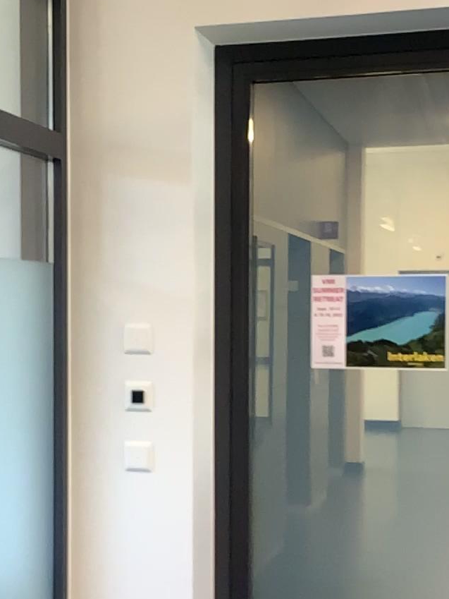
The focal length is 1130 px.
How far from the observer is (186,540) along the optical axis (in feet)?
11.2

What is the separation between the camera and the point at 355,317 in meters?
3.57

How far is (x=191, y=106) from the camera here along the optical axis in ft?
11.2

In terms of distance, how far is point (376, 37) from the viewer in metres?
3.34

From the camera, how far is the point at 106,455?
3451mm

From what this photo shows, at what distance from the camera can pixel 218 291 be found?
3.46 m

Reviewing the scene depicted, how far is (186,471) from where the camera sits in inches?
135

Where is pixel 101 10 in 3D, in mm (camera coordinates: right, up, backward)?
(-377, 884, -3472)

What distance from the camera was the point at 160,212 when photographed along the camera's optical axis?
3.44 meters

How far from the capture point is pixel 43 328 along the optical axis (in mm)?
3485
